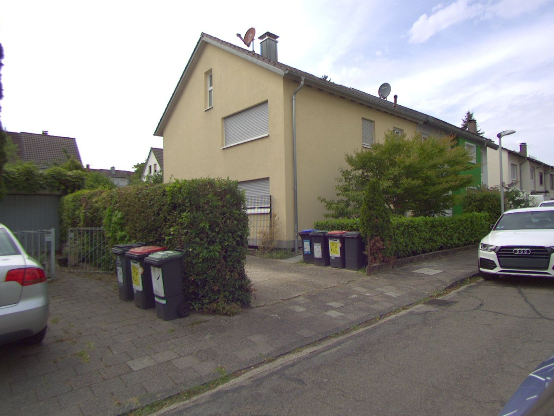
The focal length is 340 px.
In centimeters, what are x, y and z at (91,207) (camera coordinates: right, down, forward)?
(-490, -3, 891)

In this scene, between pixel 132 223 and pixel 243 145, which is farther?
pixel 243 145

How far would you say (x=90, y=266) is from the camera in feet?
29.6

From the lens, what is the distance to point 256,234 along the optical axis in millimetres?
12655

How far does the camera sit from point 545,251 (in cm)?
685

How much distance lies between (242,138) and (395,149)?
5.65 meters

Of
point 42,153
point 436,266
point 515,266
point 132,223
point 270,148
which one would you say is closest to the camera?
point 132,223

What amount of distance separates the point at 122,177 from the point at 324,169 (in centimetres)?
6266

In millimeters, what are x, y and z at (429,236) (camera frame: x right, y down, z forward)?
(4383, 796, 10078)

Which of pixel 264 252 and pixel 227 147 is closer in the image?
pixel 264 252

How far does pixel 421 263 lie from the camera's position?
9.23 m

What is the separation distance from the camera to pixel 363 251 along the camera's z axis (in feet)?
27.6

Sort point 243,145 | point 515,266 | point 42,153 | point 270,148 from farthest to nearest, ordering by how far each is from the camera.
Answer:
point 42,153 > point 243,145 > point 270,148 > point 515,266

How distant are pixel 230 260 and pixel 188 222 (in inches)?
196

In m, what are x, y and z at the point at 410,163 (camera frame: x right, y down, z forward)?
(4.00, -1.30, 10.44)

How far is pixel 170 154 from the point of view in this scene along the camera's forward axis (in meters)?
17.9

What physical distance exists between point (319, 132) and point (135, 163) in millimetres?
47934

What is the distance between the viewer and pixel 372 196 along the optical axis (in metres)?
8.38

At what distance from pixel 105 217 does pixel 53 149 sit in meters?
38.2

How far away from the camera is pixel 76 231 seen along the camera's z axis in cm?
1036

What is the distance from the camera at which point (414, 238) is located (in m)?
9.49

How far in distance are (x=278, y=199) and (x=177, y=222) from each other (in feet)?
22.1

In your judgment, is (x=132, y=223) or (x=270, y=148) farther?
(x=270, y=148)
